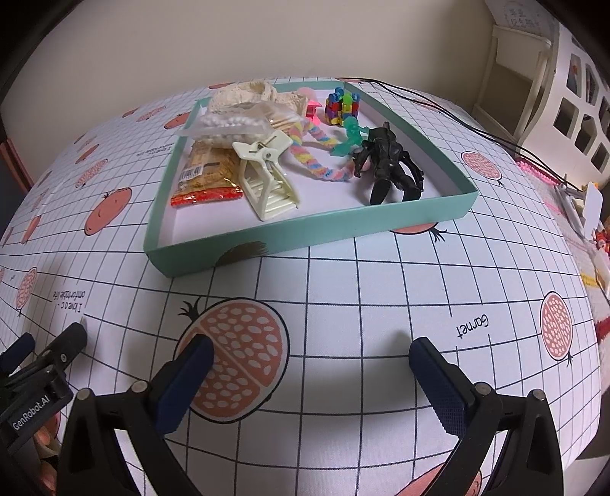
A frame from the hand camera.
Query: Let me know the depth of the point at (176, 169).
Result: about 6.6 in
Query: Say the depth of the point at (383, 143).
Result: about 6.5 in
Query: i need the depth for the point at (456, 166)
Result: about 5.9 in
Query: What's the front-to-back distance from the point at (257, 149) to the point at (378, 118), relative to the camera?
Result: about 4.2 in
Query: What's the distance from my viewpoint to the point at (397, 367)?
Result: about 4.2 in
Query: What is the Euclidean distance between the point at (257, 149) and the point at (397, 367)?
Result: about 5.8 in
